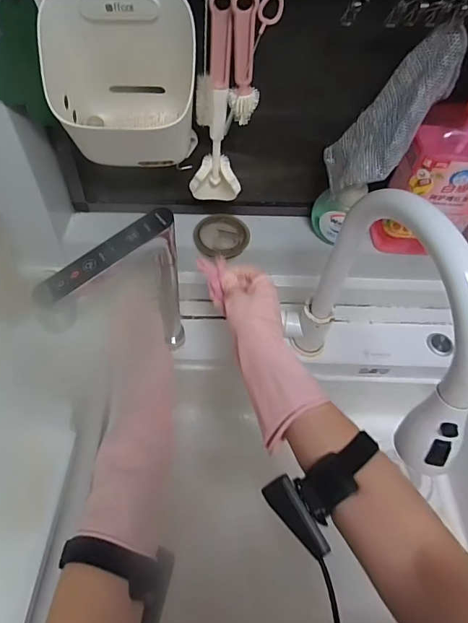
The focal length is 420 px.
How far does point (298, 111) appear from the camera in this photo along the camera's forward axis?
0.54m

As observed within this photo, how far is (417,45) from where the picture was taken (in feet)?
1.42

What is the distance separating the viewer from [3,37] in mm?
371

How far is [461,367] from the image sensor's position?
34.3 cm

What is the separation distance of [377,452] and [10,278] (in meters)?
0.54

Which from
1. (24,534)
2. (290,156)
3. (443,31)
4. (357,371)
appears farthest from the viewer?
(357,371)

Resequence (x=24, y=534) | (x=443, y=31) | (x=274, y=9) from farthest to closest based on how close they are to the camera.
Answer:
(x=24, y=534)
(x=443, y=31)
(x=274, y=9)

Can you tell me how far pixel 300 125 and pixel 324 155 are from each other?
5.5 cm

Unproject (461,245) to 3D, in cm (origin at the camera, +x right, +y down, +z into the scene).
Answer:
(16.9, -5.2, 32.2)

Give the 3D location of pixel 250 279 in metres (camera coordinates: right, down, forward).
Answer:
(0.021, -0.044, 0.535)

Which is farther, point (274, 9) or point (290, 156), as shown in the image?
point (290, 156)

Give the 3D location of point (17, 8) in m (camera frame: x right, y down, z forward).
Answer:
(-0.211, -0.295, 0.362)

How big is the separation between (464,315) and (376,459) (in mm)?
161

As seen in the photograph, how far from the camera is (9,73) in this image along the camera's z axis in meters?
0.40

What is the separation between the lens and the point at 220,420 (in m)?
0.80

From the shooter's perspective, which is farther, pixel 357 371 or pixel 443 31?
pixel 357 371

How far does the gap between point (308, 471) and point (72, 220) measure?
48.3 cm

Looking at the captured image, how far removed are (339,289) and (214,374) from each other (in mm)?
332

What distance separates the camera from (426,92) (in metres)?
0.45

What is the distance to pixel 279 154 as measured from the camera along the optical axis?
0.60 meters

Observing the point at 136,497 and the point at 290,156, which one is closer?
the point at 136,497

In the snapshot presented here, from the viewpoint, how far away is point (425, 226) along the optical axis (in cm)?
33.6

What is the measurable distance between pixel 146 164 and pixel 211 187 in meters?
0.10
